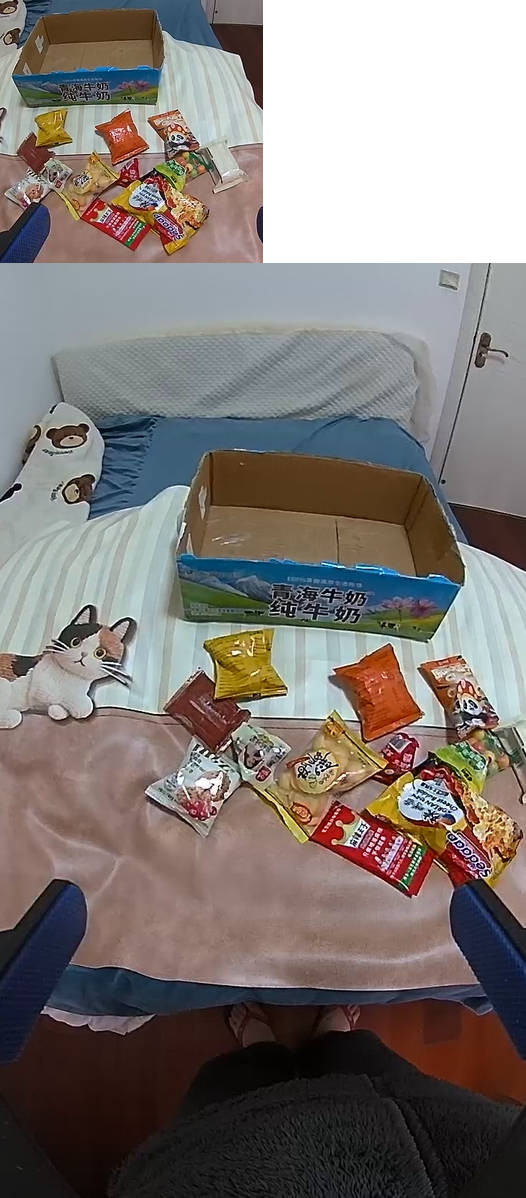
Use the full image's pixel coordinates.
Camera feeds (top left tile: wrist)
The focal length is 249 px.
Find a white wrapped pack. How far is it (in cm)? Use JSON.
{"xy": [225, 169], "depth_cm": 51.1}
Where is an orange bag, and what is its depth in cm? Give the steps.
Location: (121, 141)
Edge pixels: (111, 119), (132, 157)
Apparent span = sqrt((132 - 111)**2 + (157 - 119)**2) = 43 px
Physical span ~ 10.0 cm
Distance = focal length * physical span / apparent span = 249 * 10.0 / 43 = 57.9 cm
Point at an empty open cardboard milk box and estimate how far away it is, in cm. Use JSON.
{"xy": [90, 91], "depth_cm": 56.8}
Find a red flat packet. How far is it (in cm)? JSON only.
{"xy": [121, 222], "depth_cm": 47.1}
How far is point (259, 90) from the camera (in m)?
1.775
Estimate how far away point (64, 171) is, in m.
0.527
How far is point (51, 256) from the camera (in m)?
0.423
